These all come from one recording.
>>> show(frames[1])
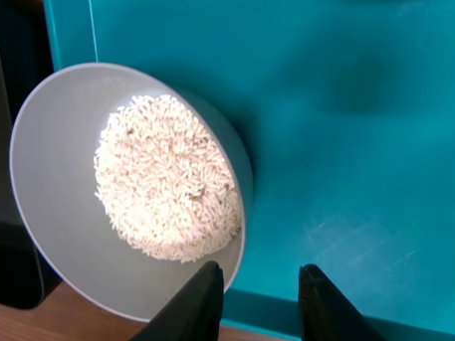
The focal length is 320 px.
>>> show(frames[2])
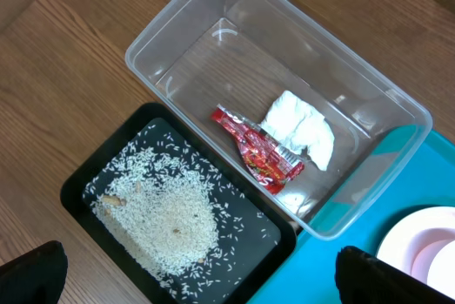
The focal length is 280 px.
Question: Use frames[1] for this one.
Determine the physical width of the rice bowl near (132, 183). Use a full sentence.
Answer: From the image, the width of the rice bowl near (132, 183) is estimated at 11.6 centimeters.

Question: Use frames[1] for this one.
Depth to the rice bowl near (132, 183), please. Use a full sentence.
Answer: The rice bowl near (132, 183) appears at a camera distance of 17.1 centimeters.

